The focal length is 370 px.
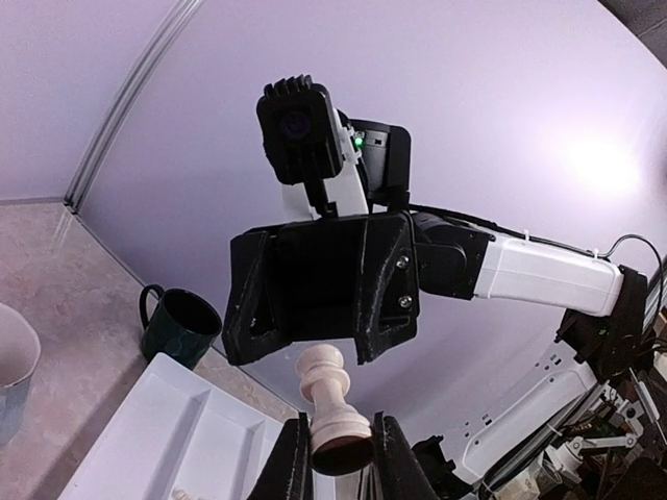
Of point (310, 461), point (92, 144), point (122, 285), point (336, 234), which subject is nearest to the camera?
point (310, 461)

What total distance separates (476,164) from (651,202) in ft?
1.237

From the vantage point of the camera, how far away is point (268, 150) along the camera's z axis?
0.580ft

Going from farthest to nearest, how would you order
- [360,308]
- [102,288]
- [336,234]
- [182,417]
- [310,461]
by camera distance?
[102,288] → [182,417] → [336,234] → [360,308] → [310,461]

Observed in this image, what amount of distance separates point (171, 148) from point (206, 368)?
38.4 centimetres

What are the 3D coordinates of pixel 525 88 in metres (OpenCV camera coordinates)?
(0.316, -0.270, 0.514)

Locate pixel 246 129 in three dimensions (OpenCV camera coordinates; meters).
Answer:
(-0.147, -0.201, 0.579)

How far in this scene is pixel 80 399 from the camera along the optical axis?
29.9 centimetres

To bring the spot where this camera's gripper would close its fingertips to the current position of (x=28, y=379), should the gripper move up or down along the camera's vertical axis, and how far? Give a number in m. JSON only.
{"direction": "down", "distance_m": 0.039}

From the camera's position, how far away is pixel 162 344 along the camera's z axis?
412 millimetres

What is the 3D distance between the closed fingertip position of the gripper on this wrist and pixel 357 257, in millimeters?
108

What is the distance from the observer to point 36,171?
497 millimetres

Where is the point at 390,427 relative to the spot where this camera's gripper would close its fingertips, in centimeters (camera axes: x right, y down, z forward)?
(1.2, -0.7, -1.1)

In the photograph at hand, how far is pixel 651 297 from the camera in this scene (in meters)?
0.507

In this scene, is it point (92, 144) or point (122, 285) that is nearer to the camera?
point (122, 285)

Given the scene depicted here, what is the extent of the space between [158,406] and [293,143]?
1.165 feet

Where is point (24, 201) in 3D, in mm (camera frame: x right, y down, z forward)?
(-558, -88, 493)

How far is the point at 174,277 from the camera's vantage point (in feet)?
2.071

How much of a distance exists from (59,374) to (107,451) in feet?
0.336

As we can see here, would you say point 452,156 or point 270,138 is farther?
point 452,156

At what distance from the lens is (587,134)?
51.1cm

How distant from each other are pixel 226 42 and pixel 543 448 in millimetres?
956

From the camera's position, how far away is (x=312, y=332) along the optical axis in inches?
7.78

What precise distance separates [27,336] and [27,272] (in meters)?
0.247

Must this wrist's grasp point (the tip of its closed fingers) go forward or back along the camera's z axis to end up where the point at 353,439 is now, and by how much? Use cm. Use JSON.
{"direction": "back", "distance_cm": 1.7}

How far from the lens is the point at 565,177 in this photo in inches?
20.82

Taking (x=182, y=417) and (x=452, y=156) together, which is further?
(x=452, y=156)
